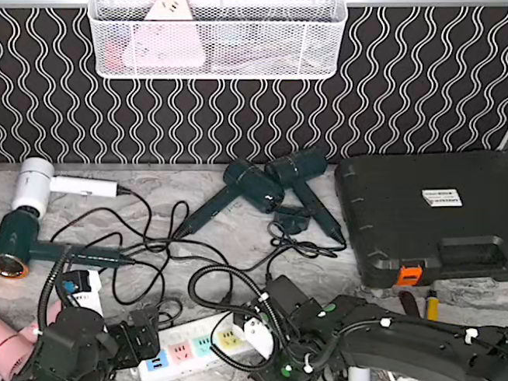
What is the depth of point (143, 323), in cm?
77.5
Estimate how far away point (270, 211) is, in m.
1.132
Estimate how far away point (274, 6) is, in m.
0.939
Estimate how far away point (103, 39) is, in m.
0.893
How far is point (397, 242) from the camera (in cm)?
100.4
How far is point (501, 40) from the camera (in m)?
1.037
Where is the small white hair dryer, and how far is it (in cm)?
(36, 183), 113.6 cm
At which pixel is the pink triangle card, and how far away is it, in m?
(168, 36), 0.885 m
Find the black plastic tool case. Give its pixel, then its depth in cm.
(414, 218), 106.9 cm
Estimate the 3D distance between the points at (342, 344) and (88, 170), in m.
0.763
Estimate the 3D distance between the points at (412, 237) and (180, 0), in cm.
56.4
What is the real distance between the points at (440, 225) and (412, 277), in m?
0.122
